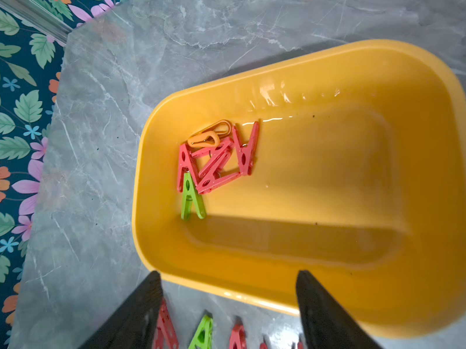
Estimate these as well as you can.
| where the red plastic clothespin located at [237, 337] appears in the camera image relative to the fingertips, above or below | Below |
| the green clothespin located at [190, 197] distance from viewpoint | 244 mm |
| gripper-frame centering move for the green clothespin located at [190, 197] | Left by 41 mm, down by 49 mm |
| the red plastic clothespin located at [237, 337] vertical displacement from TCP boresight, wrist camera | Down by 133 mm |
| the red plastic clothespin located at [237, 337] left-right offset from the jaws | Right by 13 mm |
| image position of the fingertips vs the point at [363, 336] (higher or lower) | Higher |
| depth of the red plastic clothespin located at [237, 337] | 190 mm |
